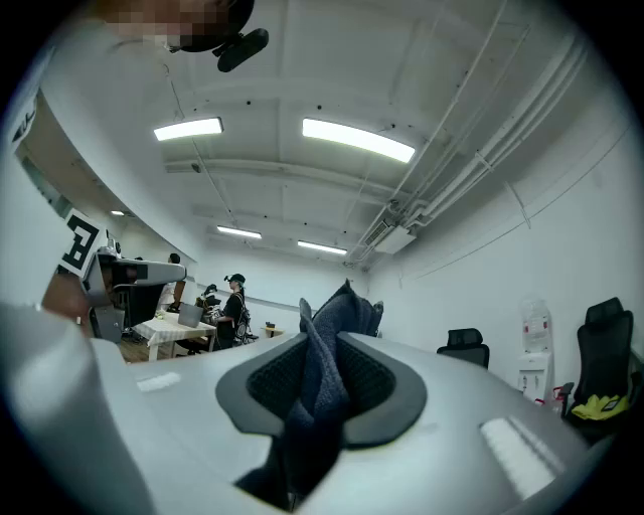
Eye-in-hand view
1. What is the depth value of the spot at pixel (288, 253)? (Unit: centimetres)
513.9 centimetres
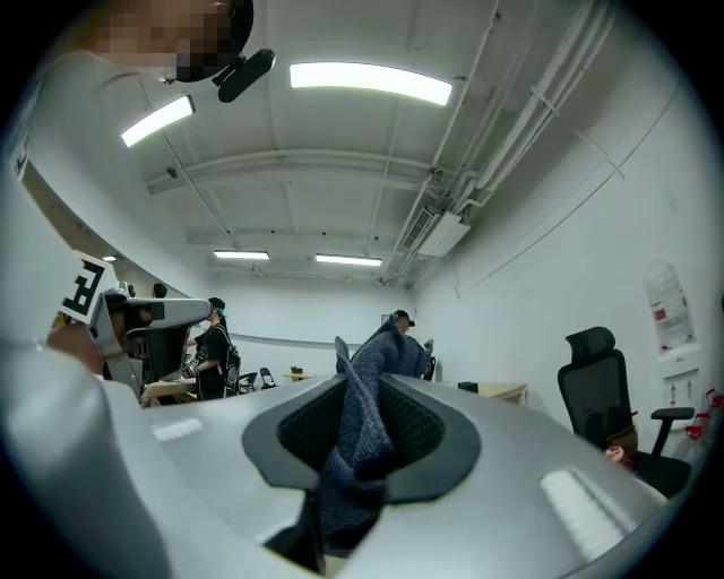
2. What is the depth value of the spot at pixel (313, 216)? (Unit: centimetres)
293.0 centimetres
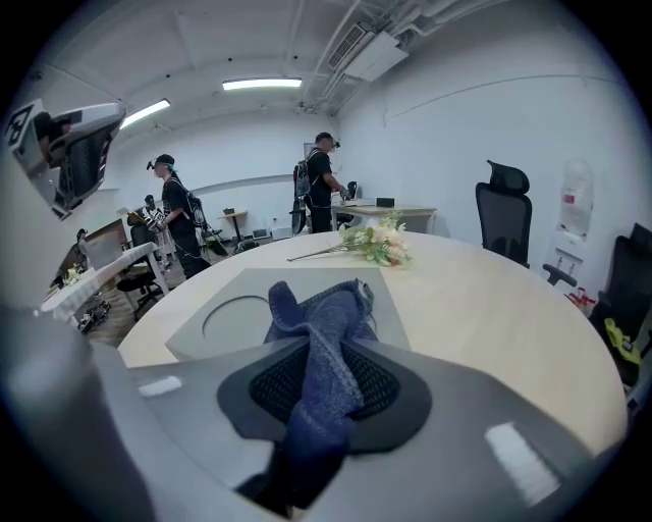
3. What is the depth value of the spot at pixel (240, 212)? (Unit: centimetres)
329.7 centimetres
